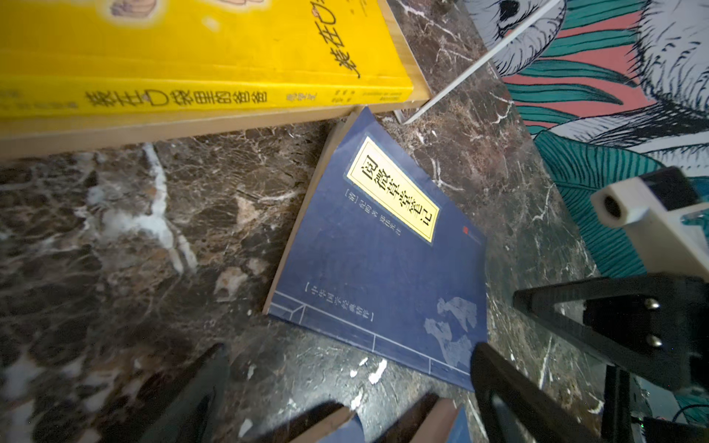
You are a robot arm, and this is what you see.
Turn the image a quarter turn anticlockwise: which of the purple-blue book located at (380,279) or the yellow book located at (92,56) is then nearer the right-hand edge?
A. the yellow book
B. the purple-blue book
B
Using column numbers that increase to the right, is the column of the yellow book located at (92,56) the bigger number compared with the purple-blue book located at (380,279)?
A. yes
B. no
B
Moving the purple-blue book located at (380,279) only sideways to close the gap with the yellow book located at (92,56), does it go right or left?
A. right
B. left
B
